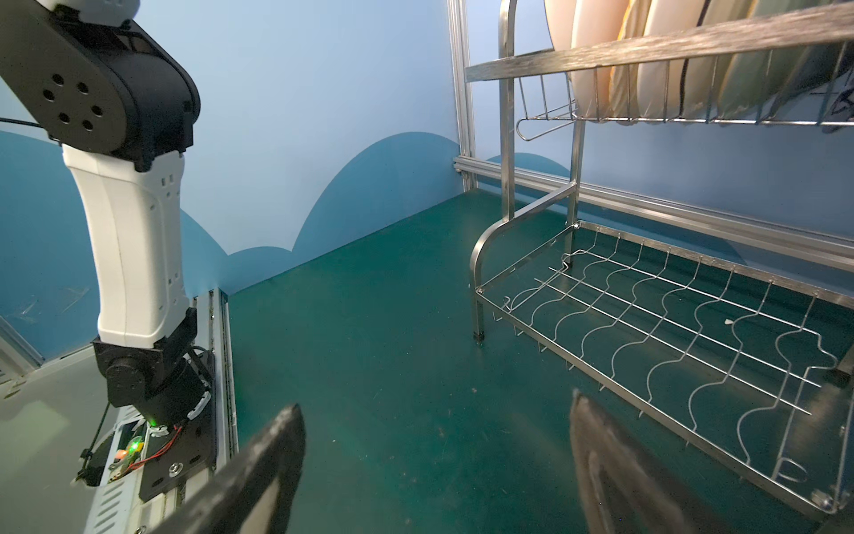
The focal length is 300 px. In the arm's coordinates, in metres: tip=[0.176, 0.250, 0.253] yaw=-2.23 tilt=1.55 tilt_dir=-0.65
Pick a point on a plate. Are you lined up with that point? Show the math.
Plate: pixel (597, 21)
Going straight down, the gripper lands: below the image
Error right in the image ≈ 0.131 m
Error up in the image ≈ 0.186 m
Image right, in the arm's axes = (cos(yaw), sin(yaw)) = (cos(-2.23), sin(-2.23)) = (-0.612, -0.790)
Image up, in the arm's axes = (-sin(yaw), cos(yaw)) = (0.790, -0.612)
Move = error right · image right + error up · image up = 0.131 · (-0.612, -0.790) + 0.186 · (0.790, -0.612) = (0.067, -0.217) m
Target = tip + move = (0.176, 0.250) + (0.067, -0.217) = (0.243, 0.033) m
Distance to move = √(0.067² + (-0.217)²) = 0.227 m
Lined up (within 0.02 m)? 0.227 ≥ 0.02, so no
